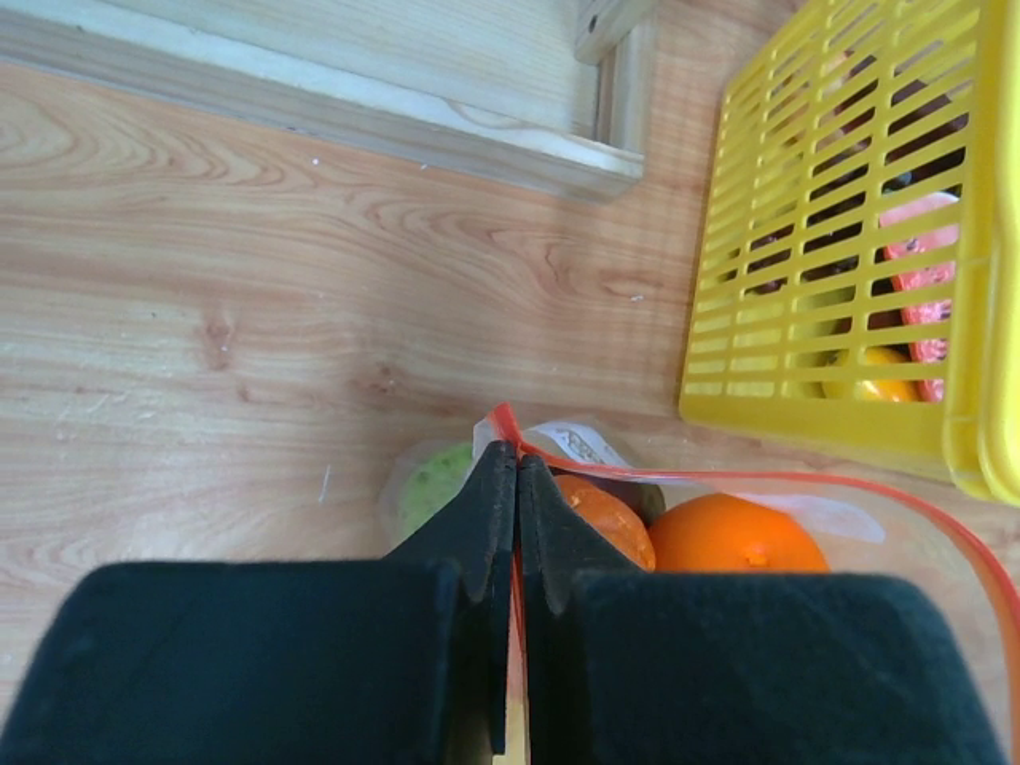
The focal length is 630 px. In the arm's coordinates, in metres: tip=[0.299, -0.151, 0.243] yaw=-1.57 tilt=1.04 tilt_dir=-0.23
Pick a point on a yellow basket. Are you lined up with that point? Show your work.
Yellow basket: pixel (866, 192)
Spot straight below the gripper: (375, 463)
Offset right in the picture ~ 0.196 m
Offset up in the picture ~ 0.131 m
Picture right, in the arm's axes = (cos(yaw), sin(yaw)) = (cos(-1.57), sin(-1.57)) = (0.001, -1.000)
Picture up, in the arm's axes = (-sin(yaw), cos(yaw)) = (1.000, 0.001)
Move = offset right * picture right + offset up * picture up = 0.196 * (0.001, -1.000) + 0.131 * (1.000, 0.001) = (0.131, -0.196) m
Target = tip + move = (0.299, -0.151) + (0.131, -0.196) = (0.430, -0.347) m
Length of the move = sqrt(0.131**2 + (-0.196)**2) = 0.236 m
Lined up (within 0.02 m)? 0.236 >= 0.02, so no
